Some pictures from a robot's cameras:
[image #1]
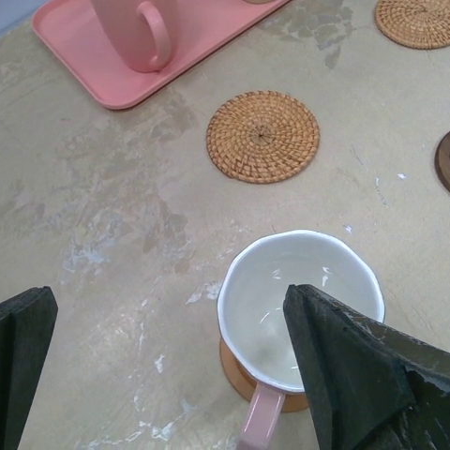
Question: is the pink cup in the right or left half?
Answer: left

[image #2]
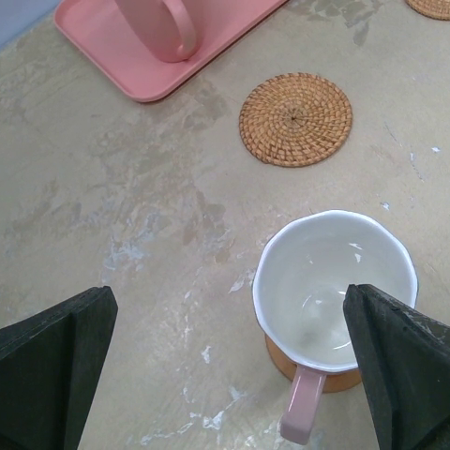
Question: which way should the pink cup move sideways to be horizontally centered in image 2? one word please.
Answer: left

